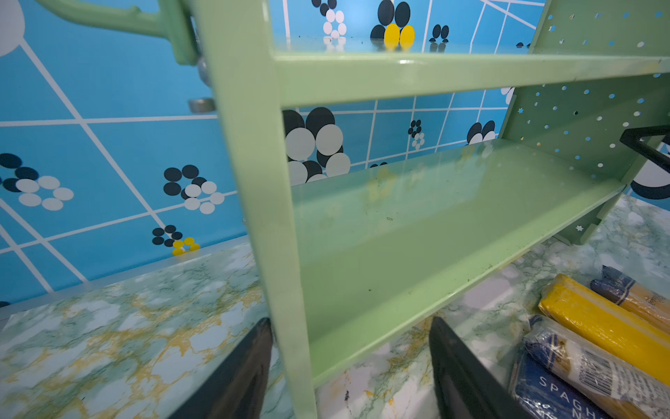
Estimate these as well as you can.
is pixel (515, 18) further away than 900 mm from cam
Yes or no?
no

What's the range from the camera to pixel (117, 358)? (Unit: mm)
247 mm

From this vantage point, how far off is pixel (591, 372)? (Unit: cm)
20.5 cm

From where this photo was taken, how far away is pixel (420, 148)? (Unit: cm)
56.3 cm

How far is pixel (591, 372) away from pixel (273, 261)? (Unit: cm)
29.8 cm

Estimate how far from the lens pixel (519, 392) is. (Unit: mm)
211 mm

